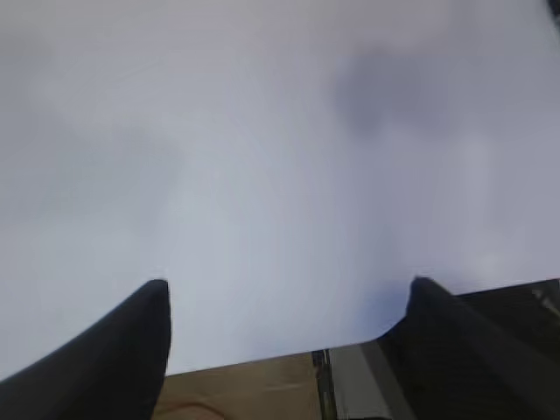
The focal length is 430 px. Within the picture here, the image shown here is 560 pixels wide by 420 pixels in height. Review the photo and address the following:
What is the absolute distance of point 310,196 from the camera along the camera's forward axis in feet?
1.10

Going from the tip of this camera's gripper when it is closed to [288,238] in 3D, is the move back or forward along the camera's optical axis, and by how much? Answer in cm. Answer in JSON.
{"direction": "forward", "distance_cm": 21.5}

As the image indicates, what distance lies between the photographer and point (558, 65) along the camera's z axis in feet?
1.08

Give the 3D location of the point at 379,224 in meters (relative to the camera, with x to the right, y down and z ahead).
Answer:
(0.077, 0.022, 0.333)

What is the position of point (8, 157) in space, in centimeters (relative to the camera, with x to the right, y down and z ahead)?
(-21.3, -3.0, 34.1)

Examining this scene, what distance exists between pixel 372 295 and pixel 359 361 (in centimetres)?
8.2

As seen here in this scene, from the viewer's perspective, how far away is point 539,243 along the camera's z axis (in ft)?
1.08

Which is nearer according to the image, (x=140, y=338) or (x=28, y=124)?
(x=140, y=338)

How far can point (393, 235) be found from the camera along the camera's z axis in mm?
333

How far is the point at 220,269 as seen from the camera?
13.29 inches

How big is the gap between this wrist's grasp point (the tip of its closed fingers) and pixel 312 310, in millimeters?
223

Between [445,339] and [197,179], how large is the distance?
0.878 feet

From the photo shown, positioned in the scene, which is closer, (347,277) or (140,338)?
(140,338)

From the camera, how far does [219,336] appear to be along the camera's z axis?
1.109ft

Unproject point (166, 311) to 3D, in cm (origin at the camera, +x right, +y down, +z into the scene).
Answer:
(-3.0, 3.1, 11.6)

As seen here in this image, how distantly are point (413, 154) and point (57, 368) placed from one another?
0.30m

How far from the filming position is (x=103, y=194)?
34.0cm

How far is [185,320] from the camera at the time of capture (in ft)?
1.11

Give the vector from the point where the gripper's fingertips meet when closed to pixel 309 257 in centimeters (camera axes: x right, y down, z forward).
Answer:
(2.0, 1.6, 21.5)

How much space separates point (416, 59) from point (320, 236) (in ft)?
0.51

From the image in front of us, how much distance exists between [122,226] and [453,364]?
0.30 metres

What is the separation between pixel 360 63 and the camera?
1.098 feet

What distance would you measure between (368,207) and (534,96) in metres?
0.15

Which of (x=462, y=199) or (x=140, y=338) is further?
(x=462, y=199)

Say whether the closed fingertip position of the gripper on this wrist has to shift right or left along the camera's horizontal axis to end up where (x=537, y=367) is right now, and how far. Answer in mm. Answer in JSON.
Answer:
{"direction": "right", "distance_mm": 42}
